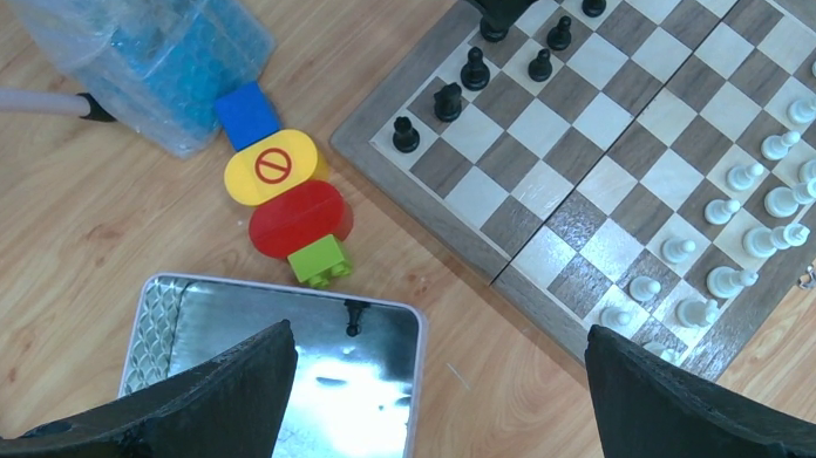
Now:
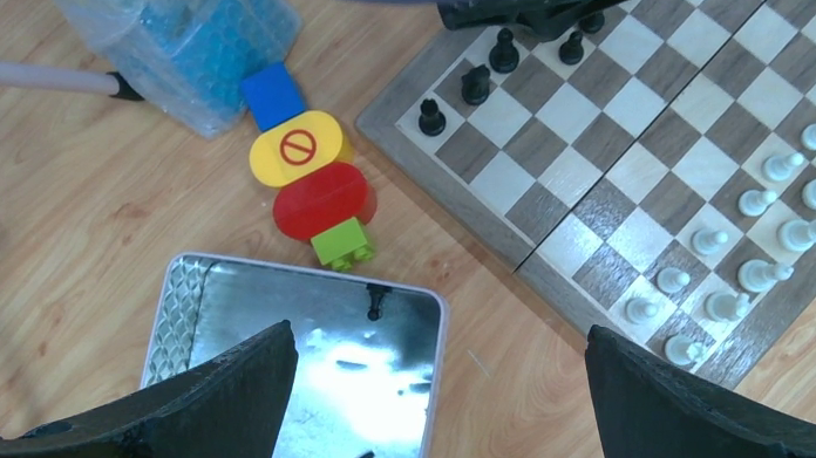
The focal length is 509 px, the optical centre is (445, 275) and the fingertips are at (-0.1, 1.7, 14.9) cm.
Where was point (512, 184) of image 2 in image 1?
[486, 198]
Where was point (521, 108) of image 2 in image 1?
[493, 124]
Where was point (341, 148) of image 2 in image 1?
[317, 165]
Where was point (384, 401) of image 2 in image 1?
[364, 416]
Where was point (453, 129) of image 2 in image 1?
[427, 145]
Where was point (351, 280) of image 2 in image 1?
[328, 297]
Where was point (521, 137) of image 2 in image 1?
[493, 152]
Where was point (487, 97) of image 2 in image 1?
[459, 114]
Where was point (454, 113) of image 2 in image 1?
[427, 129]
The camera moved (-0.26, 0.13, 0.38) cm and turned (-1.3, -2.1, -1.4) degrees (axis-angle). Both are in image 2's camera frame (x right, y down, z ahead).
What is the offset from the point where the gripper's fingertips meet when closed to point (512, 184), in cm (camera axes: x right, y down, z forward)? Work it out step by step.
Same point in image 1: (486, 198)
Lens distortion: small
Without the rotation = (486, 198) rotated by (1.3, 2.1, 1.4) degrees = (507, 187)
Parallax in x = 507 - 512 = -5 px, too small to triangulate
Depth by eye ~ 32.0 cm
Right of the camera = (x - centre x) * depth / focal length = (512 - 445) * 32.0 / 509 = 4.2 cm
Down from the camera = (y - centre y) * depth / focal length = (184 - 275) * 32.0 / 509 = -5.7 cm
Offset = (right, down, depth) - fingertips = (4.2, -5.7, 32.0) - (-0.1, 1.7, 14.9) = (4.3, -7.4, 17.1) cm
If I closed now, would that point be between the fingertips? no
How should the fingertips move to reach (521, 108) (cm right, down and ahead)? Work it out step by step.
Same point in image 1: (493, 124)
Lens distortion: small
Without the rotation = (493, 124) rotated by (1.3, 2.1, 1.4) degrees = (516, 112)
Parallax in x = 516 - 521 = -5 px, too small to triangulate
Depth by eye ~ 32.4 cm
Right of the camera = (x - centre x) * depth / focal length = (521 - 445) * 32.4 / 509 = 4.8 cm
Down from the camera = (y - centre y) * depth / focal length = (108 - 275) * 32.4 / 509 = -10.6 cm
Offset = (right, down, depth) - fingertips = (4.8, -10.6, 32.4) - (-0.1, 1.7, 14.9) = (4.9, -12.3, 17.5) cm
If I closed now, would that point be between the fingertips? no
